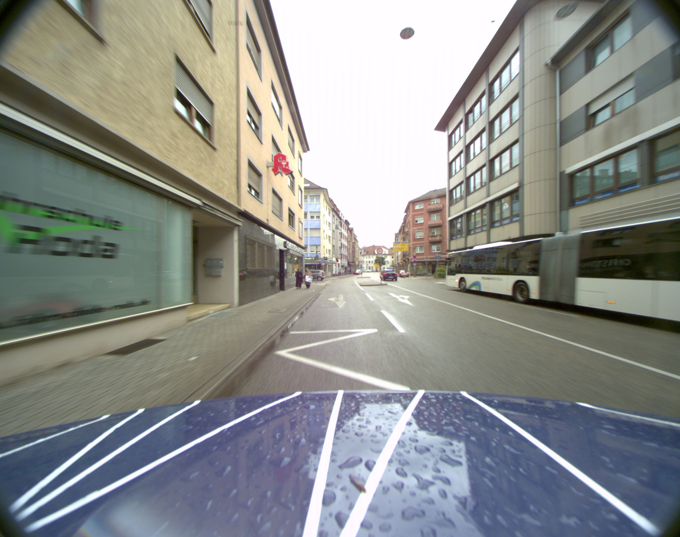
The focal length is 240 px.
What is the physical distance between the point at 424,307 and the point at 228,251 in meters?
7.94

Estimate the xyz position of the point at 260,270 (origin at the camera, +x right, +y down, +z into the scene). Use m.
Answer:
(-3.92, -0.01, 11.54)

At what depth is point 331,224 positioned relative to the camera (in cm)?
5020

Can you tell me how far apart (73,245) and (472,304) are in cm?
1228

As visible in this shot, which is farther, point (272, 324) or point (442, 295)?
point (442, 295)

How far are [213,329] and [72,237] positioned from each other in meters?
3.56

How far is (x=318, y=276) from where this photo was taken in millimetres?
33819

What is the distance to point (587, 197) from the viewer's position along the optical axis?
12668mm

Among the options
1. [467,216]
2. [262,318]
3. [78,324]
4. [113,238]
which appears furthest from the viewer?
[467,216]

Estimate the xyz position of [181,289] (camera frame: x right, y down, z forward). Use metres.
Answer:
(-4.04, 0.46, 6.03)

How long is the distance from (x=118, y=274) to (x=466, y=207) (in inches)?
986

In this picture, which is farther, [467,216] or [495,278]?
[467,216]

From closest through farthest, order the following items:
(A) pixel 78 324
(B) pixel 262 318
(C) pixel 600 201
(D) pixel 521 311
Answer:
(A) pixel 78 324 → (B) pixel 262 318 → (D) pixel 521 311 → (C) pixel 600 201

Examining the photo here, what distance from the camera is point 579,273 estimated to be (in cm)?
792

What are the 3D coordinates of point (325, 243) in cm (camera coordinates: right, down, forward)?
(-280, -498, 4351)

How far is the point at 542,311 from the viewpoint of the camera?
9221mm

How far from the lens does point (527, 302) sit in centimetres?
1014

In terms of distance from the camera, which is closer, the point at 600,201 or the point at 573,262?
the point at 573,262

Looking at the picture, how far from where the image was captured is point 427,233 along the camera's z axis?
50.8 meters

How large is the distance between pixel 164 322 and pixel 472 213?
80.0 ft

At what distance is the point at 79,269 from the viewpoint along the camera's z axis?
147 inches

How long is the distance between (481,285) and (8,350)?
52.0ft

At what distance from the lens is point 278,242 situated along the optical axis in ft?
49.0
